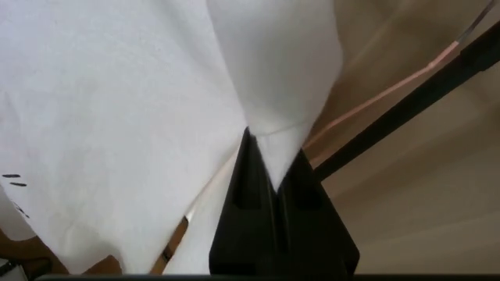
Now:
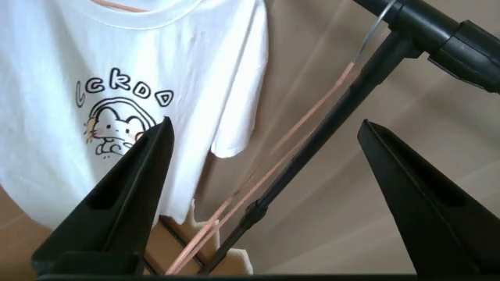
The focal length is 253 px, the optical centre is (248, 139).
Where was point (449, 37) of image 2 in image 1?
out of view
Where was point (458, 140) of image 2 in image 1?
out of view
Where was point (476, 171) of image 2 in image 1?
out of view
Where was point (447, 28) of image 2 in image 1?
out of view
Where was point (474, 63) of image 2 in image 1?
out of view
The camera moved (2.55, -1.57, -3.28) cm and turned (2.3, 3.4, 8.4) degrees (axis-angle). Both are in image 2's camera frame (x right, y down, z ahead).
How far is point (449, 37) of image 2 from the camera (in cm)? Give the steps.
In image 1: out of view, so can't triangulate
Estimated depth ≈ 18.8 cm
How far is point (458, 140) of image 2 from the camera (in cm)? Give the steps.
In image 1: out of view, so can't triangulate
Estimated depth ≈ 38.8 cm
